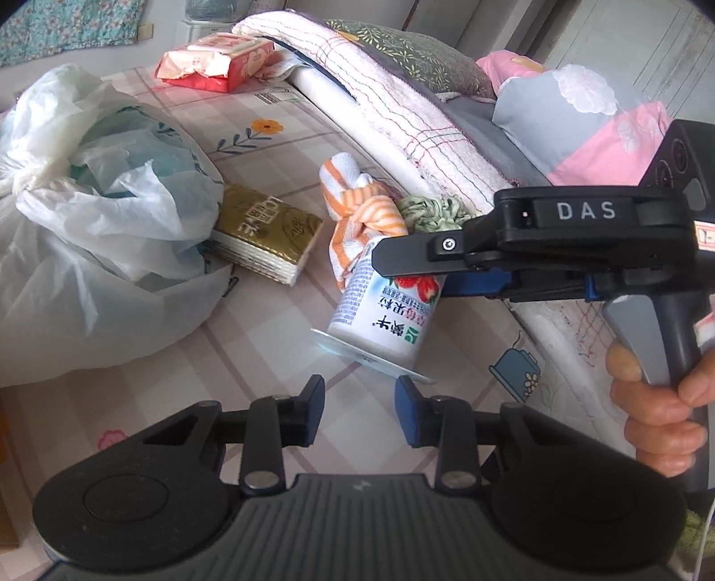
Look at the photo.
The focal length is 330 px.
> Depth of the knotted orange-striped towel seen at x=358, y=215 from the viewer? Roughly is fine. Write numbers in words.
Eight inches
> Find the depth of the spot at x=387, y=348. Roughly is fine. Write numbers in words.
Six inches
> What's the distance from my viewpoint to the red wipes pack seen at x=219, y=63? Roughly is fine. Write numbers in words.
Twelve inches
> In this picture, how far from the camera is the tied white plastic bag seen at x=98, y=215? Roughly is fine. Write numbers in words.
Four inches
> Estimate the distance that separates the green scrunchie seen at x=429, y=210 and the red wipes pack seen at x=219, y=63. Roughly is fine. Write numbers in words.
Thirteen inches
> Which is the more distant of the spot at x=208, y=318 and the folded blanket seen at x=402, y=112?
The folded blanket seen at x=402, y=112
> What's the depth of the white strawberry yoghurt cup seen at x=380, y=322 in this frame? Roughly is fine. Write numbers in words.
Six inches
